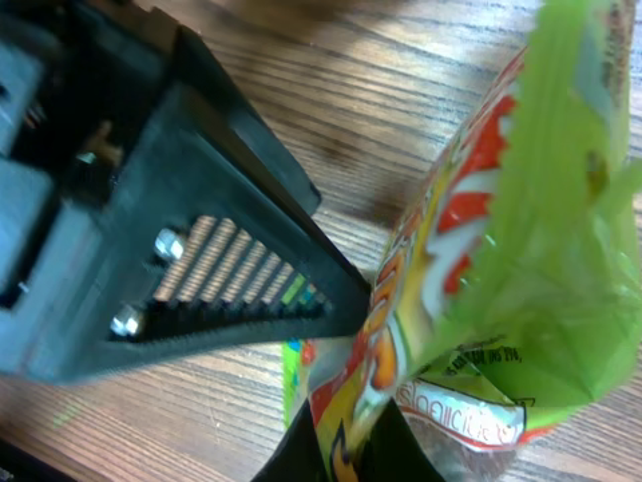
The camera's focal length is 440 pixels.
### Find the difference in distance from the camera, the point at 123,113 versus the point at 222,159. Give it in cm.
2.4 cm

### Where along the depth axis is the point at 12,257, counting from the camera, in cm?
7.7 cm

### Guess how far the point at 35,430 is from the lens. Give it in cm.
36.6 cm

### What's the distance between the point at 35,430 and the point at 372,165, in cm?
35.9 cm

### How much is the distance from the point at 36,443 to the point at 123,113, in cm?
38.3 cm

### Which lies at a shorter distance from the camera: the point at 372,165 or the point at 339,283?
The point at 339,283

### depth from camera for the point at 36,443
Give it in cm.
37.1 cm

